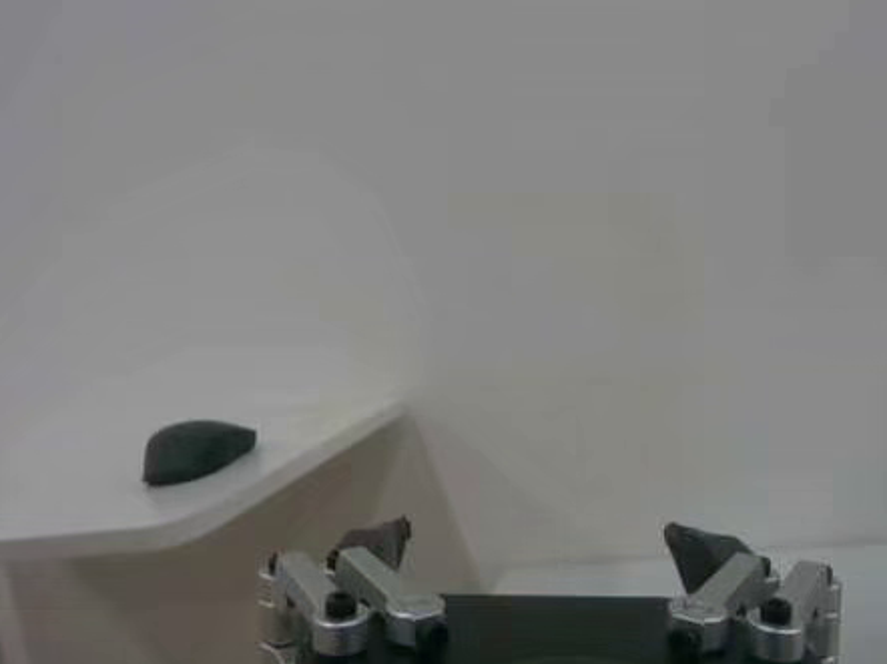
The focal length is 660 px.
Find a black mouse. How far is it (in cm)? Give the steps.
Pixel: (193, 446)
Edges: (145, 461), (255, 434)
Apparent size = sqrt((255 - 145)**2 + (461 - 434)**2) = 113 px
Actual size ~ 8.7 cm
Distance = focal length * actual size / apparent size = 660 * 8.7 / 113 = 50.8 cm
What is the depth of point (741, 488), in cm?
65.6
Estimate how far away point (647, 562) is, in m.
0.677
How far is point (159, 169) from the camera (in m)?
0.722
